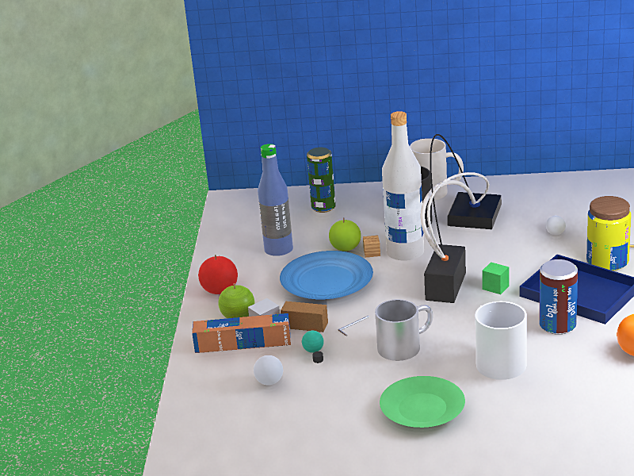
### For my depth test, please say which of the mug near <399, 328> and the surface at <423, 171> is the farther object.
The surface at <423, 171>

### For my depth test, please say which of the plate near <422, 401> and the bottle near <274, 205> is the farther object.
The bottle

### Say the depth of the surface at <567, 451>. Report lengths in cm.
205 cm

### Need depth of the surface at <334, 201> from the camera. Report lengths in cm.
281 cm

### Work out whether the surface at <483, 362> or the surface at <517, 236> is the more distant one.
The surface at <517, 236>

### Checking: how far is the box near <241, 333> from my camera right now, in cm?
236 cm

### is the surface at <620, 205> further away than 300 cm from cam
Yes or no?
No

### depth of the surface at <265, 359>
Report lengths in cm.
225 cm

